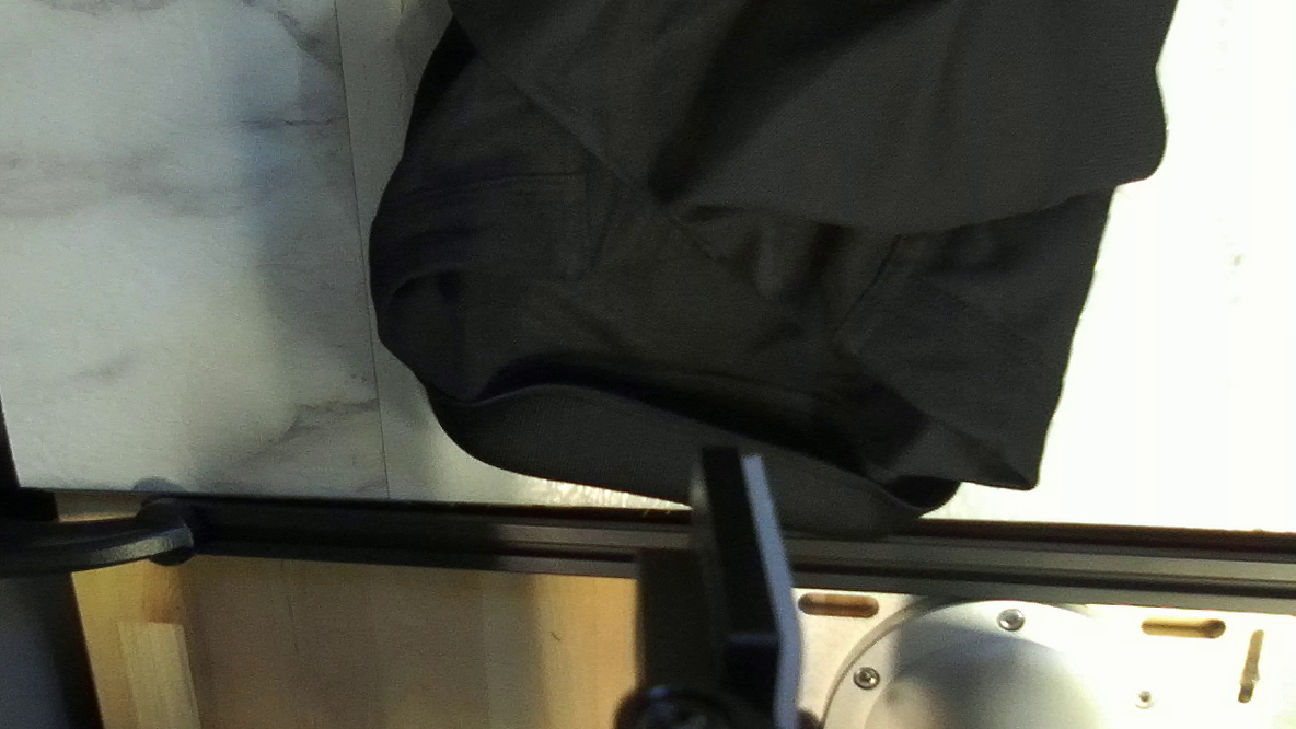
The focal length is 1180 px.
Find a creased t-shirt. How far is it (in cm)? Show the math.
Location: (789, 118)
Opposite edges: (381, 207), (1107, 207)
Size in the image = 1107 - 381 = 726 px
True size ≈ 21.4 cm
Distance = focal length * true size / size in the image = 1180 * 21.4 / 726 = 34.8 cm
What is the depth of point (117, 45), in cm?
40.5
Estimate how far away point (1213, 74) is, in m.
0.348
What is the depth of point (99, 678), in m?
0.522
